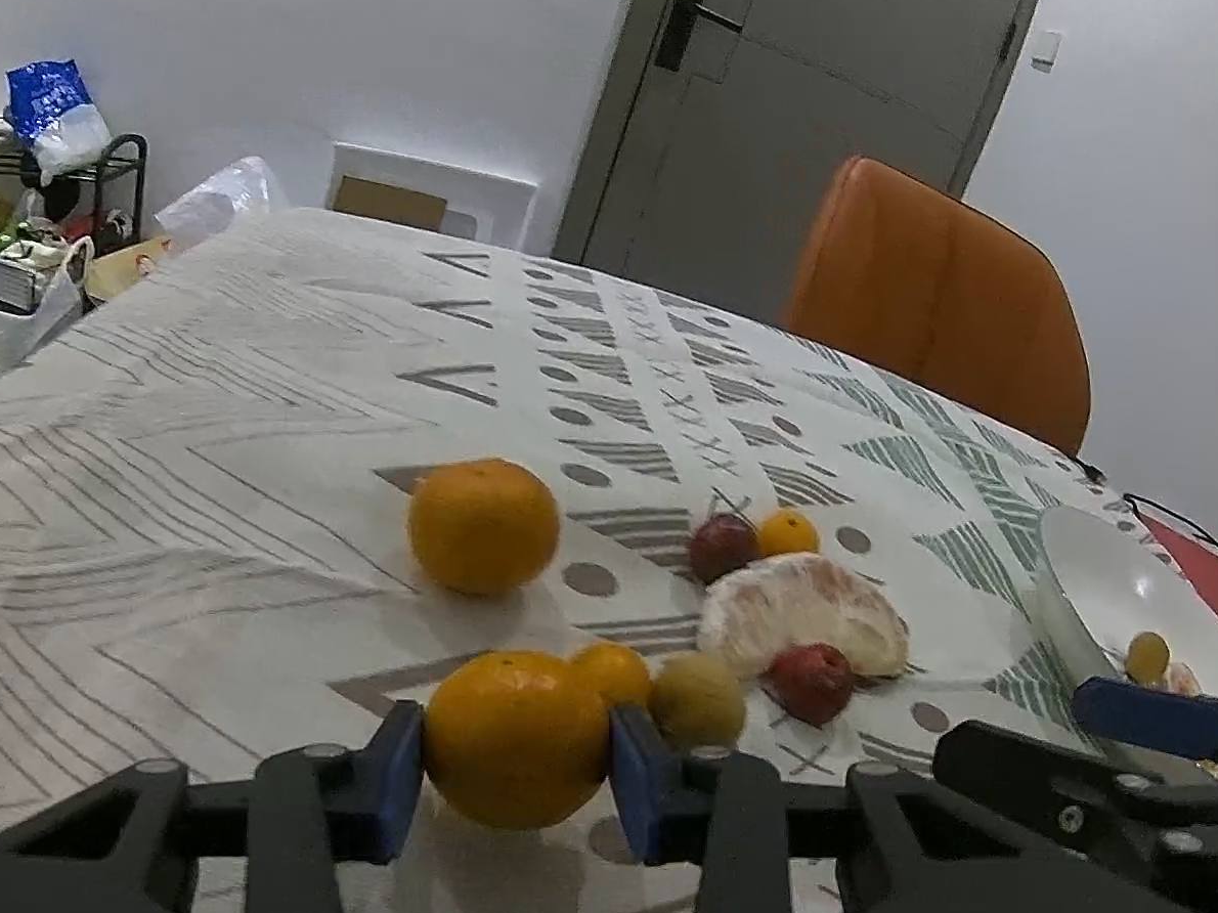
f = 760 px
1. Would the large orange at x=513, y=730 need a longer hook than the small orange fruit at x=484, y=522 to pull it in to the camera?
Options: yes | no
no
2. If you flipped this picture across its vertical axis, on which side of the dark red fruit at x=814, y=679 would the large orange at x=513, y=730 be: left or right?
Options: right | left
right
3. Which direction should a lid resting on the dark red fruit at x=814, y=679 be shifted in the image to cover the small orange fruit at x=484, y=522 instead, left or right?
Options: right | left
left
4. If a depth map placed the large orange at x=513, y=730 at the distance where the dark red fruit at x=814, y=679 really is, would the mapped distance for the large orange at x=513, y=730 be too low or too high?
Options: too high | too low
too high
